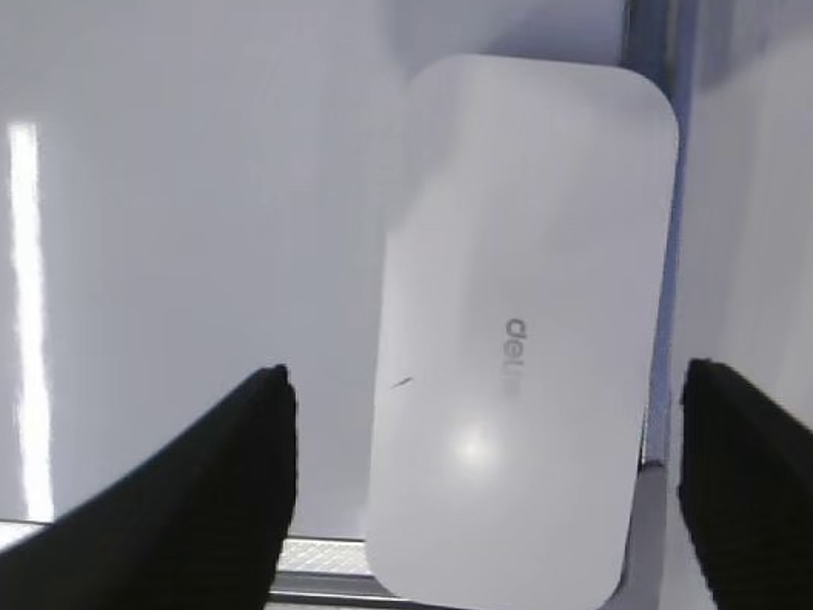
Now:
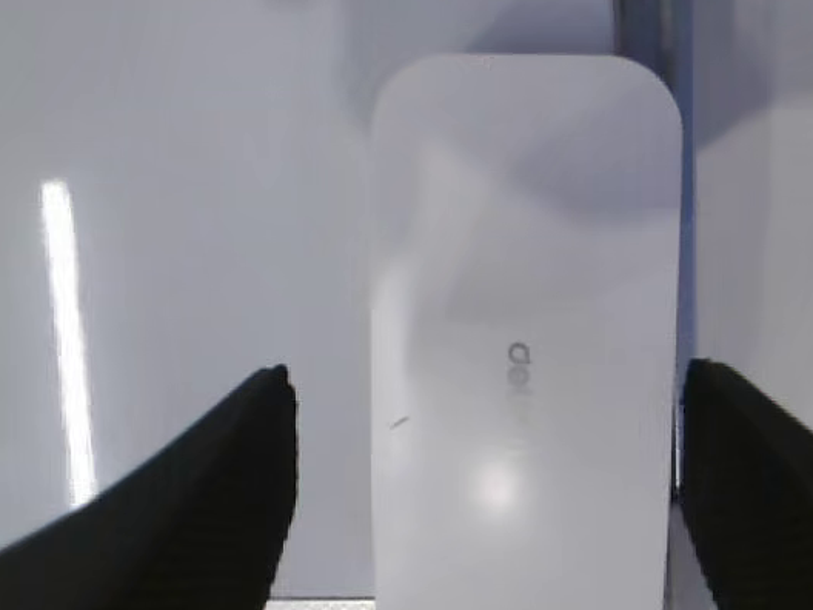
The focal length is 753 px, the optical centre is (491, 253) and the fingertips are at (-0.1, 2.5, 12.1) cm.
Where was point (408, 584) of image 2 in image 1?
[396, 531]
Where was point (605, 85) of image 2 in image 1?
[613, 95]
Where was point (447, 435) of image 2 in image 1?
[442, 398]
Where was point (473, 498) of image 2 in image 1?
[461, 458]
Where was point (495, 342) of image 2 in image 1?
[494, 318]
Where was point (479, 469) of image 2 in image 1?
[469, 430]
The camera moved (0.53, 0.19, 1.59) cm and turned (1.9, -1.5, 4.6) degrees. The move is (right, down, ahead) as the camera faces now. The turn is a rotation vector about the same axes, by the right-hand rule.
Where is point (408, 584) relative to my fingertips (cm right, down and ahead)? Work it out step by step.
Match in image 1: (396, 531)
Lens distortion: small
Corrected for the turn = (396, 531) rotated by (-1.9, 1.5, -4.6) degrees = (439, 565)
Shift in x = 439 - 408 = 31 px
Pixels from centre = 439 - 491 = -52 px
Depth = (focal length * move right - pixels from centre * move ahead) / shift = (753 * 0.53 - (-52) * 1.59) / 31 = (399.09 - (-82.68)) / 31 = 481.77 / 31 = 15.5 cm
Right of the camera = (x - centre x) * depth / focal length = (408 - 491) * 15.5 / 753 = -1.7 cm
Down from the camera = (y - centre y) * depth / focal length = (584 - 253) * 15.5 / 753 = 6.8 cm
From the fingertips = (right, down, depth) - fingertips = (-1.7, 6.8, 15.5) - (-0.1, 2.5, 12.1) = (-1.6, 4.3, 3.4) cm
If I closed now, would that point be between the fingertips? no
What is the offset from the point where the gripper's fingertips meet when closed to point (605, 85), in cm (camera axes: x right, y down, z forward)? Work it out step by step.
Match in image 1: (613, 95)
Lens distortion: small
Corrected for the turn = (613, 95) rotated by (-1.9, 1.5, -4.6) degrees = (620, 110)
Shift in y = 110 - 85 = 25 px
Pixels from centre = 110 - 253 = -143 px
Depth = (focal length * move down - pixels from centre * move ahead) / shift = (753 * 0.19 - (-143) * 1.59) / 25 = (143.07 - (-227.37)) / 25 = 370.44 / 25 = 14.8 cm
Right of the camera = (x - centre x) * depth / focal length = (605 - 491) * 14.8 / 753 = 2.2 cm
Down from the camera = (y - centre y) * depth / focal length = (85 - 253) * 14.8 / 753 = -3.3 cm
From the fingertips = (right, down, depth) - fingertips = (2.2, -3.3, 14.8) - (-0.1, 2.5, 12.1) = (2.3, -5.8, 2.7) cm
If I closed now, would that point be between the fingertips? no
